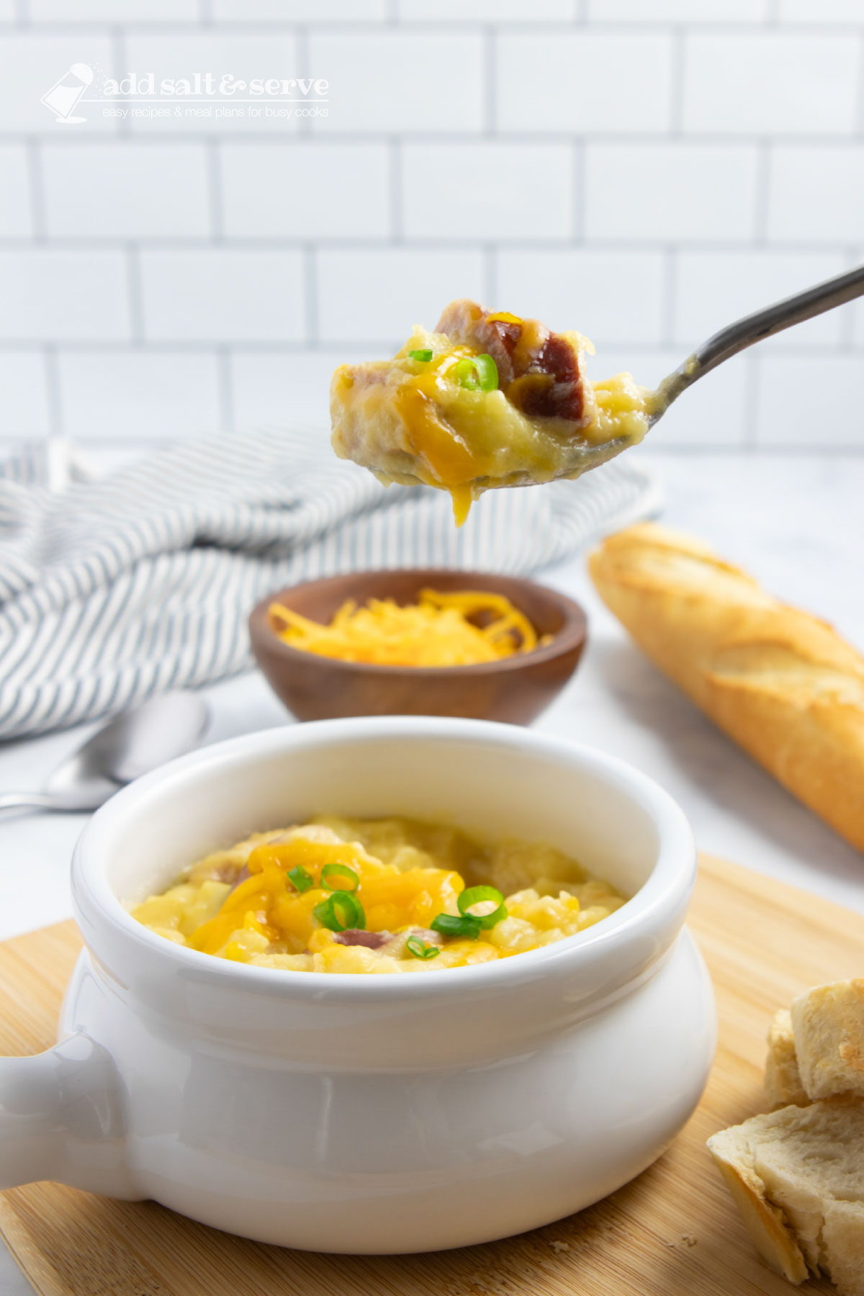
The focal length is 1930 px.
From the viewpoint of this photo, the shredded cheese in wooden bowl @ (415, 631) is 0.596m away.
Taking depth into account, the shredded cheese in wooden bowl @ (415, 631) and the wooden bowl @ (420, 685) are 0.044m apart.
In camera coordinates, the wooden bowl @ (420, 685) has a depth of 0.554m.
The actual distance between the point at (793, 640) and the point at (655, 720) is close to 0.064m.
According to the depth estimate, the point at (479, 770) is 0.458m from the camera.
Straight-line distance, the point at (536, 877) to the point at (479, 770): 0.028m.
